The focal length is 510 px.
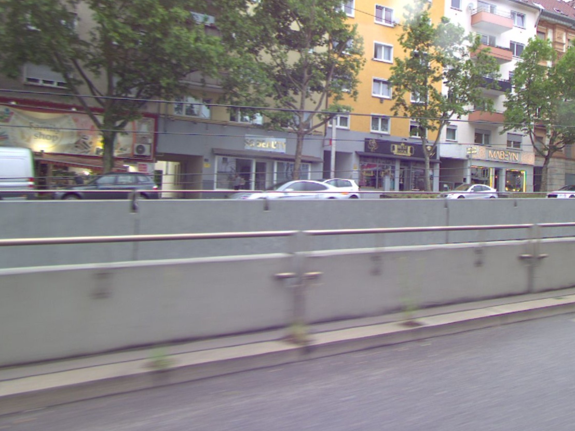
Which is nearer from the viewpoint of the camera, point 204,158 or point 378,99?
point 204,158

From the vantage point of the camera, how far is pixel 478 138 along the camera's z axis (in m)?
43.6

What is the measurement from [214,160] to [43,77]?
10.9 m

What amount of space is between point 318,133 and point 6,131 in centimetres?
1944

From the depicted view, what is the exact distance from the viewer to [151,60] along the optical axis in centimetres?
2239

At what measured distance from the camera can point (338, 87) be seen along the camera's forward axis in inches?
1251

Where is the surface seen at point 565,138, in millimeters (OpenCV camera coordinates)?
(23637, -6284, 41312)

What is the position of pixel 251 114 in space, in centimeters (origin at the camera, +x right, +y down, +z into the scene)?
(-204, -561, 2946)

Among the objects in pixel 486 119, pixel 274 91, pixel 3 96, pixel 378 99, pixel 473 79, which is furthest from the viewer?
pixel 486 119

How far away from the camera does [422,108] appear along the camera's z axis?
33.5 metres

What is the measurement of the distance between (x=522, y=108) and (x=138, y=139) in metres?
27.7

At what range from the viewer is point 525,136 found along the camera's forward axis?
4563 centimetres

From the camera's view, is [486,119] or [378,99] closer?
[378,99]

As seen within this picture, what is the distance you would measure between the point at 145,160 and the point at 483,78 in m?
24.0

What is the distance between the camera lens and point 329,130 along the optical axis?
37532 millimetres

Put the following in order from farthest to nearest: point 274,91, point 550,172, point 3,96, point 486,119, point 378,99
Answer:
point 550,172, point 486,119, point 378,99, point 274,91, point 3,96

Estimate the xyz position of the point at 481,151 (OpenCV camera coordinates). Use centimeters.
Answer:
(1711, -539, 4343)

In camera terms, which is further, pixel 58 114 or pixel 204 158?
pixel 204 158

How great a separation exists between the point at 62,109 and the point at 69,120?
0.73 m

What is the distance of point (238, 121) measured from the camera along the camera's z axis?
3471cm

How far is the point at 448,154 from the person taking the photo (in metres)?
44.8

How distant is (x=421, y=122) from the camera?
3397 centimetres

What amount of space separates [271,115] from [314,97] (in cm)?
846
